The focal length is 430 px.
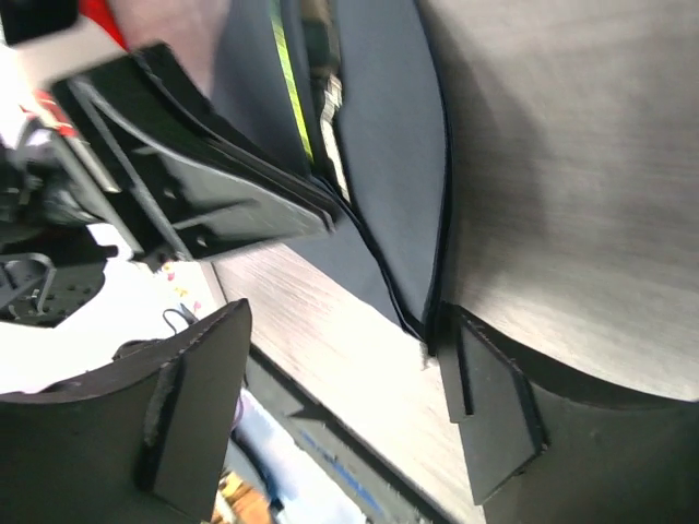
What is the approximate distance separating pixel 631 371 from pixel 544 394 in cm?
8.4

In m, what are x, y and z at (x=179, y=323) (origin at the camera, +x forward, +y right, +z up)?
(0.780, -0.314, -0.114)

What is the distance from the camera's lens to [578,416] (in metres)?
0.062

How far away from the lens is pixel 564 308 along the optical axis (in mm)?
144

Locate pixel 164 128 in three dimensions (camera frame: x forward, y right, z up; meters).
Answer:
(0.192, -0.084, 0.060)

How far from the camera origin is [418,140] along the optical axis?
159mm

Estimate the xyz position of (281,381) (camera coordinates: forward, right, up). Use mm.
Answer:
(475, -78, -133)

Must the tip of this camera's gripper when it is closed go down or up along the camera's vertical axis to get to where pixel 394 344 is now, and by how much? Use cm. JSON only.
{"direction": "down", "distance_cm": 2.9}

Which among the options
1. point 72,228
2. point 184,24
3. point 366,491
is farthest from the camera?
point 366,491

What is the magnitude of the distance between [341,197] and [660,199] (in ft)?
0.433

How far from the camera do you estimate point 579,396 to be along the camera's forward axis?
6.9 cm

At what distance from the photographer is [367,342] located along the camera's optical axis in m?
0.268

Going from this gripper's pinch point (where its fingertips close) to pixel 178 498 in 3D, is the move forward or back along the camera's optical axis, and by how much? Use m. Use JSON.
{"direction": "back", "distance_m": 0.058}

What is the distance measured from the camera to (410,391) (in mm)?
254

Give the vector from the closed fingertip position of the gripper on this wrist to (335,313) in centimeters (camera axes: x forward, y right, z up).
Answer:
(13.6, -0.7, -1.7)

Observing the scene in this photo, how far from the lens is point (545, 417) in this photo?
0.073 meters

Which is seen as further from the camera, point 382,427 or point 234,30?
point 382,427

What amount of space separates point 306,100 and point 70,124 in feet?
0.336

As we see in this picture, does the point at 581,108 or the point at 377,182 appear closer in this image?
the point at 581,108

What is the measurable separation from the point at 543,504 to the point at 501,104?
4.13 inches

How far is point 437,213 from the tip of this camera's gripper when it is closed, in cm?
5.5

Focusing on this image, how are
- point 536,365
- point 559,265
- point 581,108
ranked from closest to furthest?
point 536,365 < point 581,108 < point 559,265

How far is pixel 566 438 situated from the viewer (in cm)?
6.6

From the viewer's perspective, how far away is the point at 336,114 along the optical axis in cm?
18.7

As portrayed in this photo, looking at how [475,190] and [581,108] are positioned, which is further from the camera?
[475,190]

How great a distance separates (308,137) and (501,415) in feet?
0.512
